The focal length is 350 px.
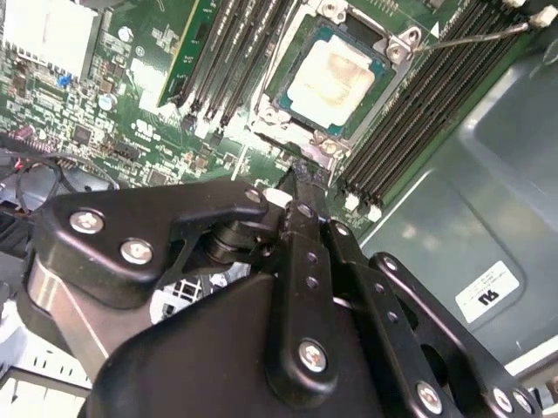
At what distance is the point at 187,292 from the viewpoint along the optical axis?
23.9cm

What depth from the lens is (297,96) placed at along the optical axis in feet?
0.70

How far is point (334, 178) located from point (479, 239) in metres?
0.10

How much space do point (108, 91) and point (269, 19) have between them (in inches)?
4.34

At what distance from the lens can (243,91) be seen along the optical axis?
219 millimetres

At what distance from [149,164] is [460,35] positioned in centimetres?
21.8

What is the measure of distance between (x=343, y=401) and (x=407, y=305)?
2.02 inches

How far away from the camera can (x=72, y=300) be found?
0.06 meters

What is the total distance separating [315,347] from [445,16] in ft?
0.68

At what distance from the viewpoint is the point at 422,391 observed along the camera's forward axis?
0.216 feet

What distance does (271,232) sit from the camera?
11.0 centimetres

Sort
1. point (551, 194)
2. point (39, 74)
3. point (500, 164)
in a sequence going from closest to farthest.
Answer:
point (551, 194) → point (500, 164) → point (39, 74)

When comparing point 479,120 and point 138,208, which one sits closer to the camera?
point 138,208

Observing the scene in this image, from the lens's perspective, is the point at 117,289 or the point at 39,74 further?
the point at 39,74

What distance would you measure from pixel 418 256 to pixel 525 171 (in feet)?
0.24

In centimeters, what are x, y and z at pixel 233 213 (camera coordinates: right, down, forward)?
(-1.3, 0.2, 10.3)

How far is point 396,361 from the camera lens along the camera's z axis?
7.0 cm

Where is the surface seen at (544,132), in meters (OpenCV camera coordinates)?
(0.136, -0.038, 0.174)

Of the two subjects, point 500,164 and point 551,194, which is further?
point 500,164

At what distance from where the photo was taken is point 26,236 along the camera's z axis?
0.22m

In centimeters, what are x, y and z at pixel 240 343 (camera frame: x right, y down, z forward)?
(-0.7, 2.6, 6.5)

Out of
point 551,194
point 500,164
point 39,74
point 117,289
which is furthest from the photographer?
point 39,74

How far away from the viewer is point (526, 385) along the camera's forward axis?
5.27 inches
